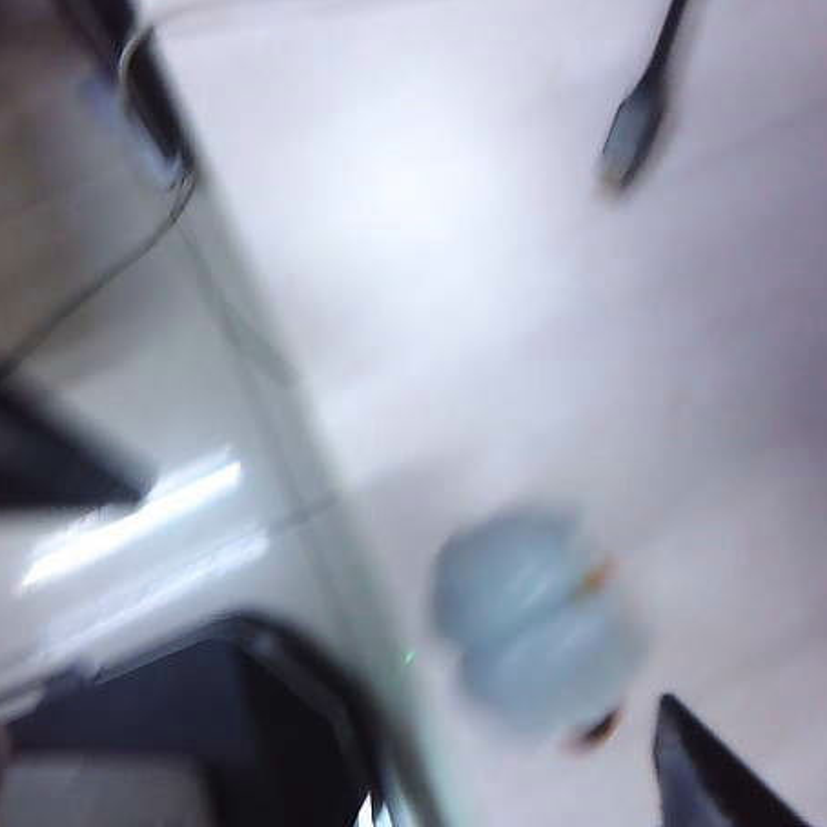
Operator: Estimate the straight-line distance from the gripper tips to the doll at (538, 625).
[A] 3.4 cm
[B] 5.9 cm
[C] 2.0 cm
Robot: B
